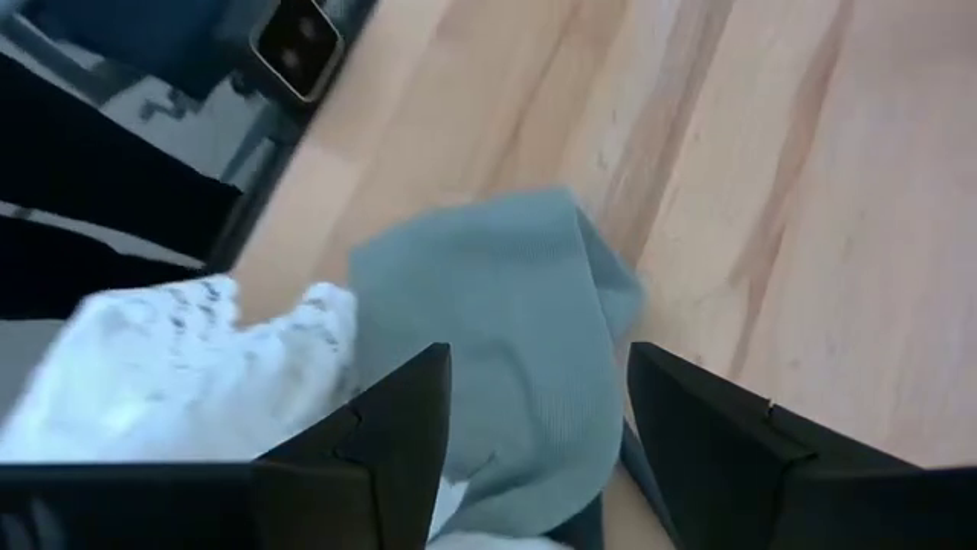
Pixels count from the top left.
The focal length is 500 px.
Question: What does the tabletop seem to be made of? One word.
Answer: Wood

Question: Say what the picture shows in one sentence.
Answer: A gripper's black jaws are over a table with a grey-green cloth and a white lacy fabric on it.

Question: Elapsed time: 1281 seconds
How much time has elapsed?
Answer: 1281 seconds

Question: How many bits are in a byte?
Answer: Eight bits

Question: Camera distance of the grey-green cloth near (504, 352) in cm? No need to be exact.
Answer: Approximately 18 cm

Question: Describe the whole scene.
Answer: Two black gripper jaws reach in from the bottom over a light wooden surface. A grey-green cloth lies between them, with a white, lacy-edged fabric to its left. At the upper left, past the table's edge, there are dark shapes and a small device with a dark, rounded-corner face.

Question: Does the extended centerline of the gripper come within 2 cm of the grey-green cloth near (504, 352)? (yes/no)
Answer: No

